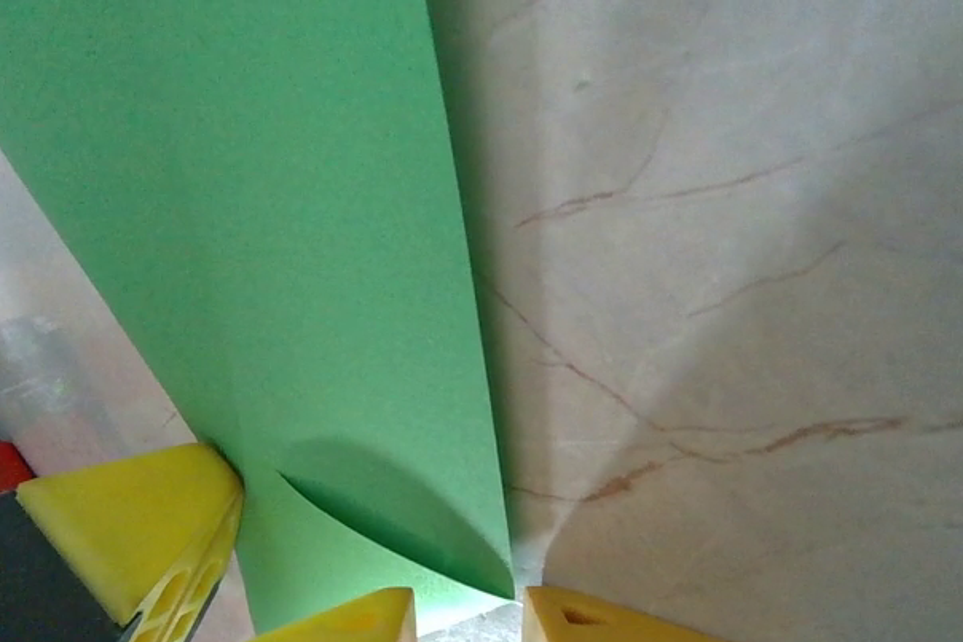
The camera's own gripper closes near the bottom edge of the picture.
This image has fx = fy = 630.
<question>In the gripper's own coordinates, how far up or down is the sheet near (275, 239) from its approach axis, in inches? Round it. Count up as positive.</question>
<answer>2</answer>
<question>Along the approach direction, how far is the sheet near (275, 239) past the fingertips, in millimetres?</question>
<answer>22</answer>
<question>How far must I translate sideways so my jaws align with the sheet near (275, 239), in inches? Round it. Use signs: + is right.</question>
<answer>-1</answer>
